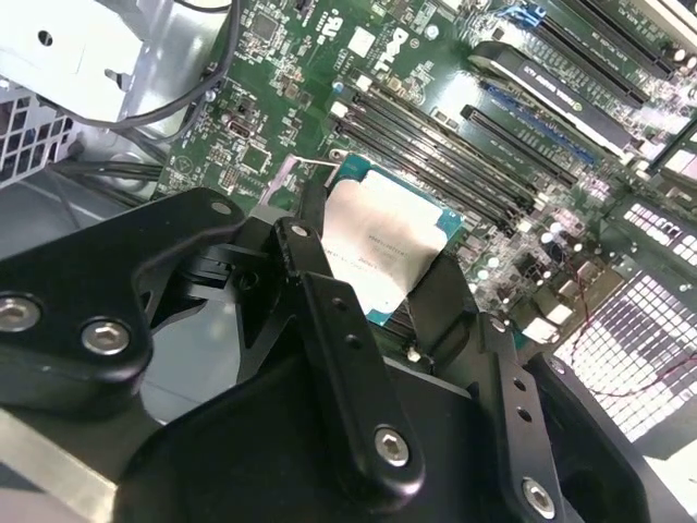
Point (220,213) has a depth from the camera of 10.3 cm.
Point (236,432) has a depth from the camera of 6.1 cm.
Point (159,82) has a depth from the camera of 27.8 cm.
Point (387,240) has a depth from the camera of 14.4 cm.
